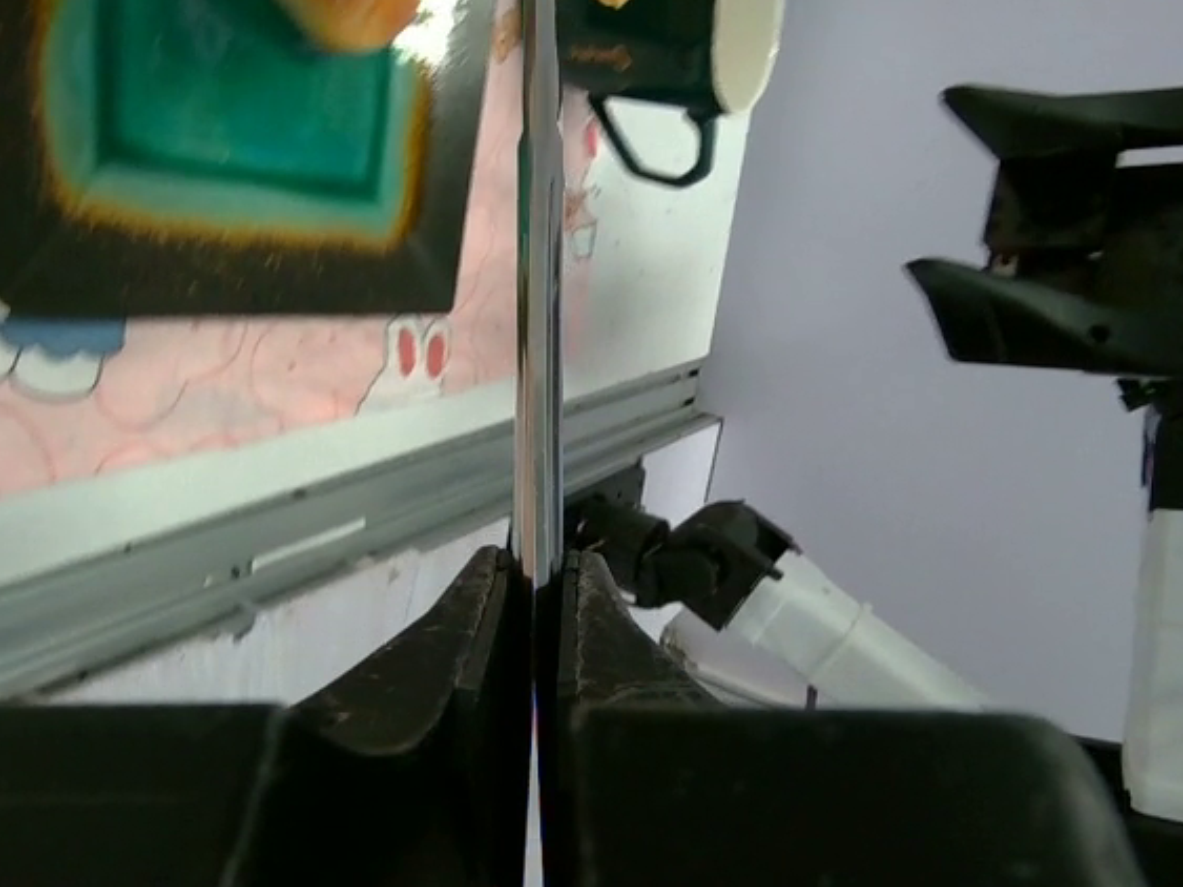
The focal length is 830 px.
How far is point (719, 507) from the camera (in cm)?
58.5
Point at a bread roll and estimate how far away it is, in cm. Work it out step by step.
Pixel: (351, 7)
Edge pixels: (282, 8), (417, 8)
Size in the image = 417 - 282 = 135 px
Real size ≈ 4.8 cm
Depth = focal length · real size / size in the image = 830 · 4.8 / 135 = 29.5 cm
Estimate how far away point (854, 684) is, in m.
0.530
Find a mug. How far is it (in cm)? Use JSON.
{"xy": [694, 43], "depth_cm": 36.0}
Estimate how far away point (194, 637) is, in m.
0.339
